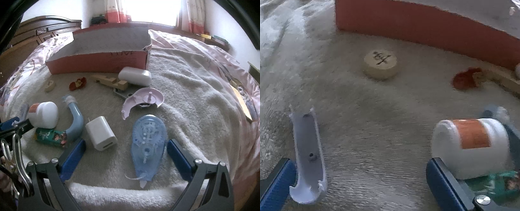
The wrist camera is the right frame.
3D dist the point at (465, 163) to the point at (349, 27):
175 mm
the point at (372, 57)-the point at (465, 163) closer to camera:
The point at (465, 163)
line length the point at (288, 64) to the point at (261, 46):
47 mm
